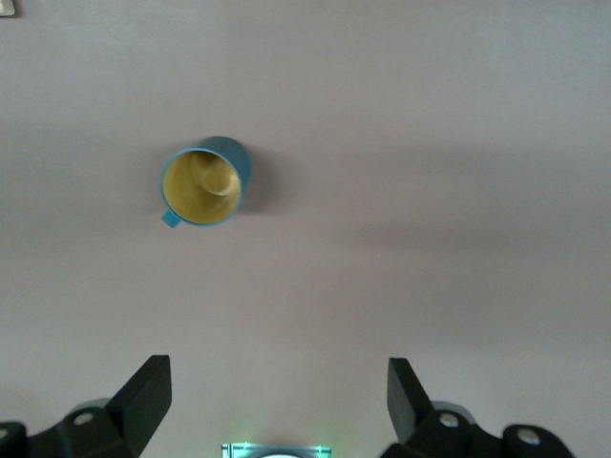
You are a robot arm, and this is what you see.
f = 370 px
Of the spot at pixel column 109, row 380 and the spot at pixel column 297, row 240, the camera is farther from the spot at pixel column 109, row 380.
Of the spot at pixel column 496, row 199 and the spot at pixel column 353, row 421, the camera is farther from the spot at pixel column 353, row 421.
Of the spot at pixel column 24, row 285 and the spot at pixel column 325, row 85, the camera is farther from the spot at pixel column 24, row 285.
From the spot at pixel column 24, row 285 to the spot at pixel column 353, row 421 it is 54.9 cm.
The spot at pixel column 37, row 183 is at a depth of 46.3 cm.
The Euclidean distance from the spot at pixel column 297, row 240 to the spot at pixel column 496, row 199 measures 26.3 cm.
A straight line from the spot at pixel column 325, row 85 to the spot at pixel column 37, row 183 would be 37.9 cm long.
